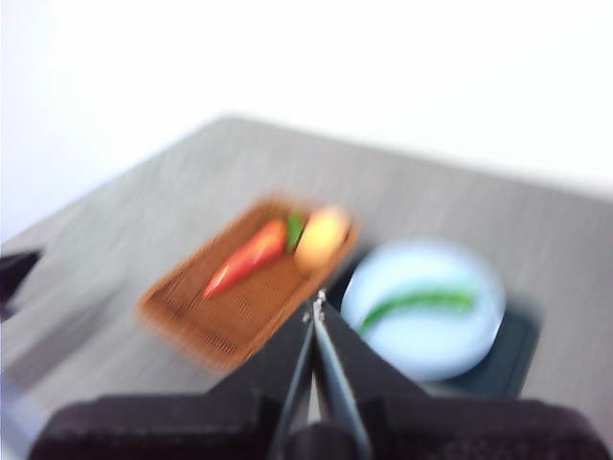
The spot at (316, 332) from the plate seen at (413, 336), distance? ~47.1 cm
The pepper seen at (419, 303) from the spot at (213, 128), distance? ~72.0 cm
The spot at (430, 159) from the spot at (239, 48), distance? ~48.5 cm
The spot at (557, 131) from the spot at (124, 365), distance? ~74.7 cm
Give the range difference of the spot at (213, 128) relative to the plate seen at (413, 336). ~51.4 cm
